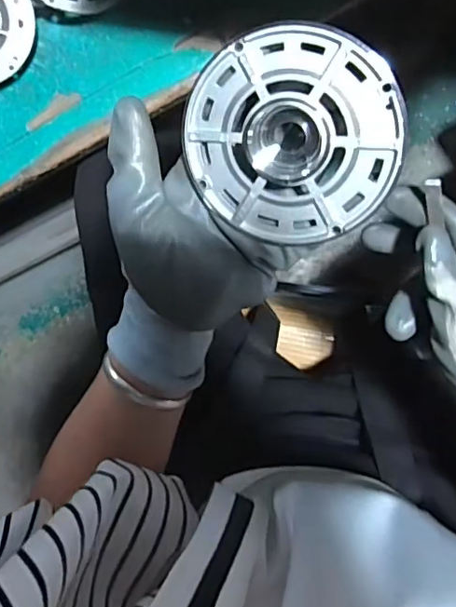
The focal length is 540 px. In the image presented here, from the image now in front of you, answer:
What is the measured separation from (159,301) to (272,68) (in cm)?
13.9

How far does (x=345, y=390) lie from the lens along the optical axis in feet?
1.725

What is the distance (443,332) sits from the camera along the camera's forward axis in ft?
1.005

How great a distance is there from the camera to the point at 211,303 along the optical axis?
11.97 inches

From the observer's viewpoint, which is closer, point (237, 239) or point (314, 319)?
point (237, 239)

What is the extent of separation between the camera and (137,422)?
346 millimetres

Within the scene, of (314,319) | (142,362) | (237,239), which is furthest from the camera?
(314,319)

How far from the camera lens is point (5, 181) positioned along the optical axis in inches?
18.58

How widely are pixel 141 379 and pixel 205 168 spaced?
128mm

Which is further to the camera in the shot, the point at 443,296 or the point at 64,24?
the point at 64,24

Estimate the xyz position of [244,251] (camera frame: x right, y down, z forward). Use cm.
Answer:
(0.9, -3.0, 29.4)

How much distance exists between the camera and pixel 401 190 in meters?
0.312

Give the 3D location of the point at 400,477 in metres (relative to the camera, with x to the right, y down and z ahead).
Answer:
(0.128, 0.123, 0.446)

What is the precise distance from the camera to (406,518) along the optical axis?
0.351 metres

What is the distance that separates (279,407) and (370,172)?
0.301 metres

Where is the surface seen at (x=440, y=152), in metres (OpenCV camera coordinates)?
(0.443, -0.321, 1.102)

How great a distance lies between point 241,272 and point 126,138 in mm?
95

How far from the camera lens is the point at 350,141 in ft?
0.831

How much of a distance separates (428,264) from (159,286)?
0.147 m

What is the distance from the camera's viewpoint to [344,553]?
317 millimetres

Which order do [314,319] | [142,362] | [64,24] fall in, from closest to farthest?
[142,362], [64,24], [314,319]
